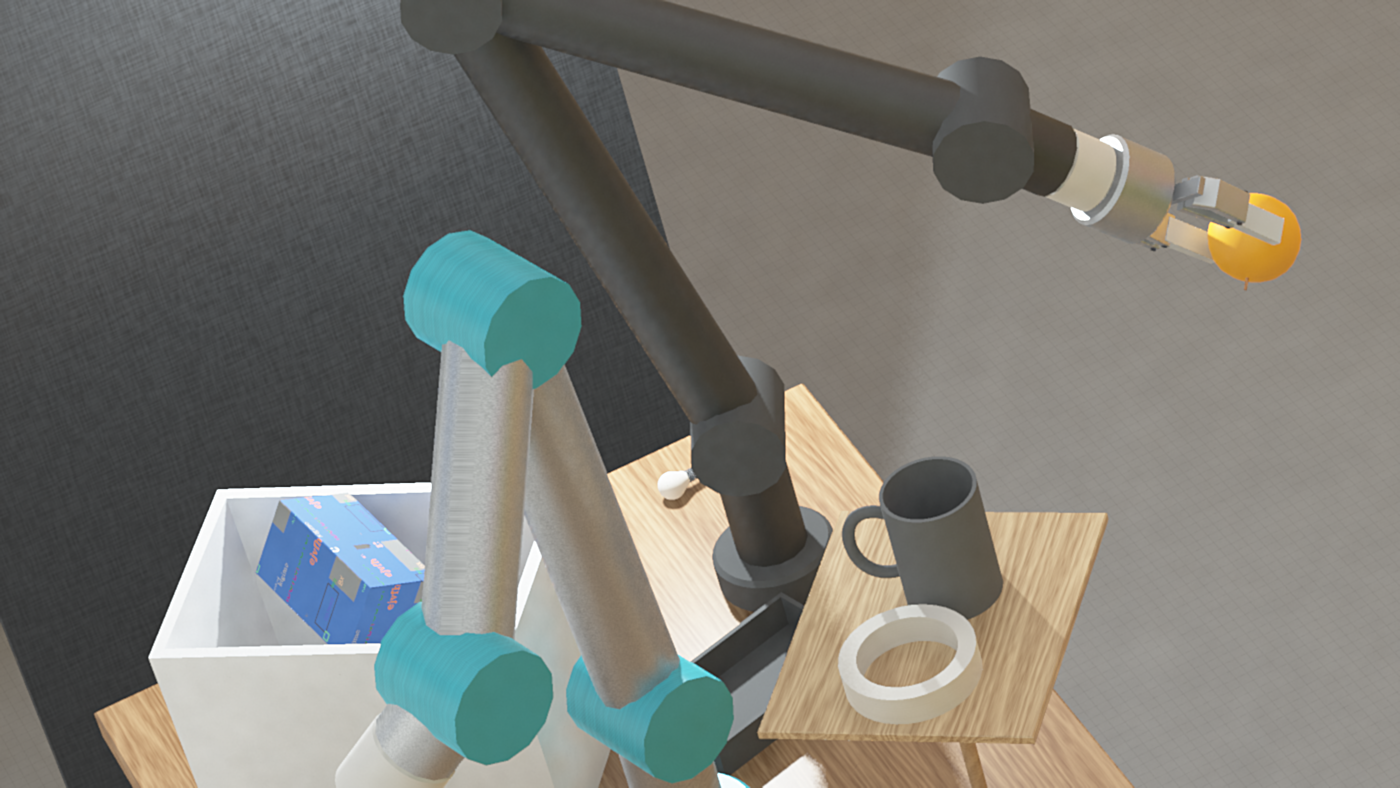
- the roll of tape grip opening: 10 centimeters
